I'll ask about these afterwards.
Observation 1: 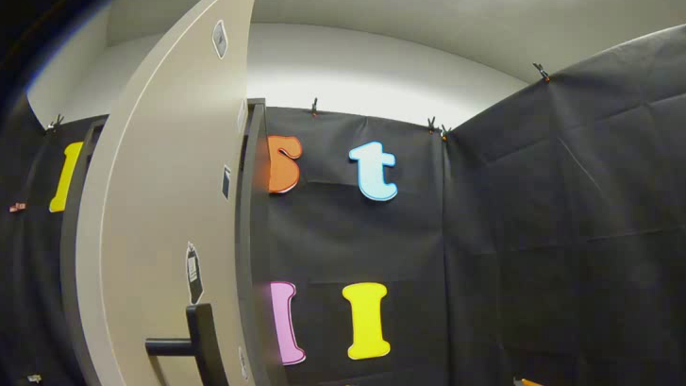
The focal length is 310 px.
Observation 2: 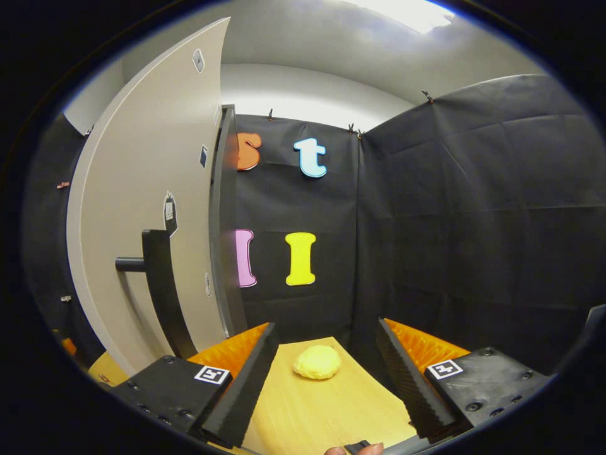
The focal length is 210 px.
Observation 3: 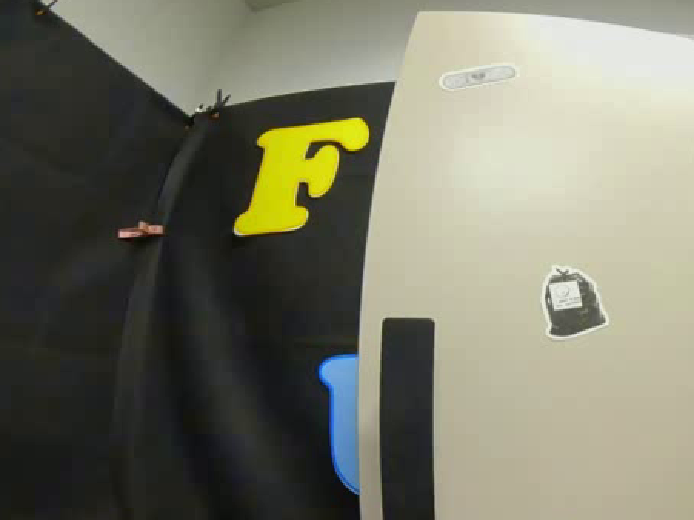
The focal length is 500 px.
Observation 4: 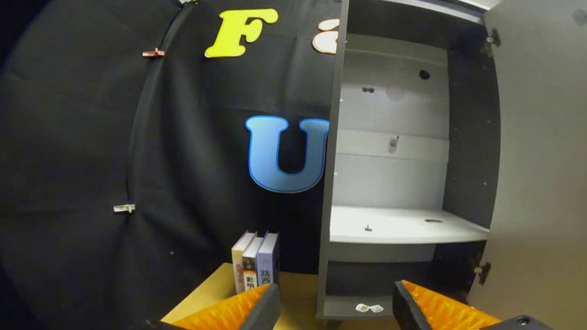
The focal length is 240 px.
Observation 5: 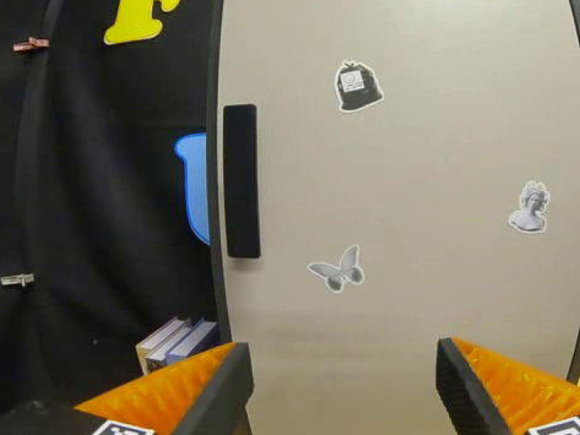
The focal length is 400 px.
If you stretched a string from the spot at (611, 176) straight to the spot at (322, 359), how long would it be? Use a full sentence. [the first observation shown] The actual distance between the spot at (611, 176) and the spot at (322, 359) is close to 39.4 inches.
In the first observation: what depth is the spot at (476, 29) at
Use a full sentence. The range from the camera to the spot at (476, 29) is 61.4 inches.
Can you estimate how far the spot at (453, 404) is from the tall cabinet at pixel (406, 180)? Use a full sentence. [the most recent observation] The real-world distance between the tall cabinet at pixel (406, 180) and the spot at (453, 404) is approximately 10.0 inches.
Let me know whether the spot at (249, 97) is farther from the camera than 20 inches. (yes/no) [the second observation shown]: Yes
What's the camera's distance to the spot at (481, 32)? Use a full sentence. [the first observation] The camera is separated from the spot at (481, 32) by 61.8 inches.
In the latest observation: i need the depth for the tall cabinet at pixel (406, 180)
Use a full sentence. The image puts the tall cabinet at pixel (406, 180) at a depth of 13.3 inches.
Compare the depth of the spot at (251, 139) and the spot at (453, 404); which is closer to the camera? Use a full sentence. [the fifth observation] Comparing the spot at (251, 139) with the spot at (453, 404), the nearer to the camera is the spot at (453, 404).
